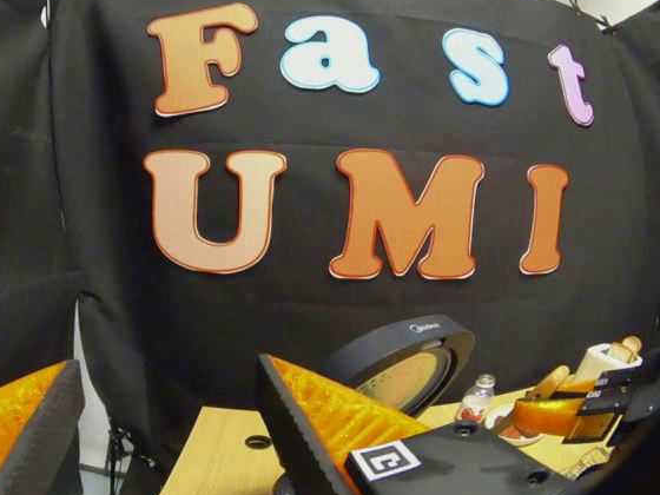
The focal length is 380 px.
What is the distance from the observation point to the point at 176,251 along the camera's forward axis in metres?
0.816

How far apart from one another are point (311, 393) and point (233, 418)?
2.645ft

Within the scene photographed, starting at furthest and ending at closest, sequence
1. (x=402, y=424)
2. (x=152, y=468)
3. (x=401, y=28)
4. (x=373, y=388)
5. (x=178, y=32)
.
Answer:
(x=152, y=468), (x=401, y=28), (x=178, y=32), (x=373, y=388), (x=402, y=424)

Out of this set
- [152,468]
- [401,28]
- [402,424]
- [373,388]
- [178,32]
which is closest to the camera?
[402,424]

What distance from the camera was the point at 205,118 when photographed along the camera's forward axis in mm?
774

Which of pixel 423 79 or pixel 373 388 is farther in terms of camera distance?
pixel 423 79

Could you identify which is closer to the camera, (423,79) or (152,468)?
(423,79)

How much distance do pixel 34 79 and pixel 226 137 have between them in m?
0.517

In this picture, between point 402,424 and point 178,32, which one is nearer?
point 402,424

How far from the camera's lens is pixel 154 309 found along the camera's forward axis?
0.883 metres

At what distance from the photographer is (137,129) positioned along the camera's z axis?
764 millimetres

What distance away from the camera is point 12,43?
495 millimetres

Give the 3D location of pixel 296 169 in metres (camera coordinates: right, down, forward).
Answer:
(-0.070, -0.193, 0.814)

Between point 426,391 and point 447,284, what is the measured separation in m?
0.466

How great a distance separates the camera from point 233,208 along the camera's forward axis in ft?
2.668

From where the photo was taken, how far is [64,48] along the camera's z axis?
0.669m

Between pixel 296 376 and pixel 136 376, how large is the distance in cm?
102.3

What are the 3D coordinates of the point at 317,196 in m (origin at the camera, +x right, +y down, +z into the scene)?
(-0.026, -0.125, 0.828)

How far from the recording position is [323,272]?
85.6 centimetres

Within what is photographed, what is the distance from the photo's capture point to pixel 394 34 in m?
0.819

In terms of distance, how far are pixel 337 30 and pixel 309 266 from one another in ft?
2.116

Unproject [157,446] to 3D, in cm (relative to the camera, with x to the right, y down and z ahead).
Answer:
(-48.2, 79.0, 103.2)

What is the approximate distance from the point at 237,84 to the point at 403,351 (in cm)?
73.2
